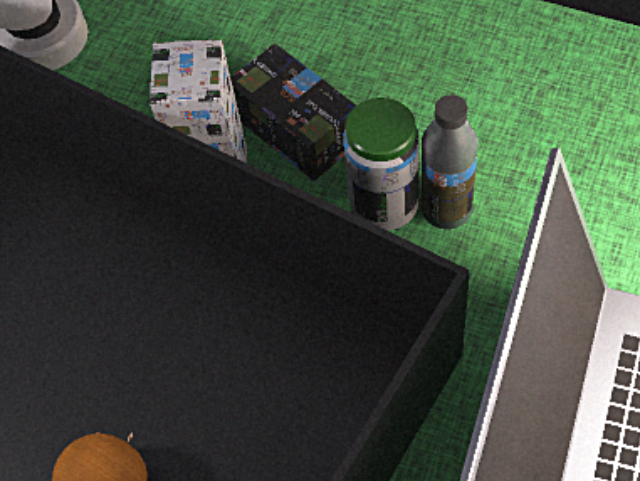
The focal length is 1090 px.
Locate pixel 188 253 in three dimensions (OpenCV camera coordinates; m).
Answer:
(-0.131, 0.013, 1.125)

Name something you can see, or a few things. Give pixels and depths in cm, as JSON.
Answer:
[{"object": "box", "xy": [293, 110], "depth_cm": 113.4}, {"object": "jar", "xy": [382, 162], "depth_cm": 102.1}]

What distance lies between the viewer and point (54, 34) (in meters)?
1.245

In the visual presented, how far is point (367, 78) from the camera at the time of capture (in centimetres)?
122.8

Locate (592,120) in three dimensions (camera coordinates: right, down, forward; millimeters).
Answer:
(299, -132, 1177)

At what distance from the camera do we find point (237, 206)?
1.036 m

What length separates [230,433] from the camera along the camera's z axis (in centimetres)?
102.2

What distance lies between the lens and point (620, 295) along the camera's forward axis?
1.052 metres

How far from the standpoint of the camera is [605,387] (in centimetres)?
100.4

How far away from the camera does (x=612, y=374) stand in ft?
3.313

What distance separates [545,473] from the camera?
0.909 metres
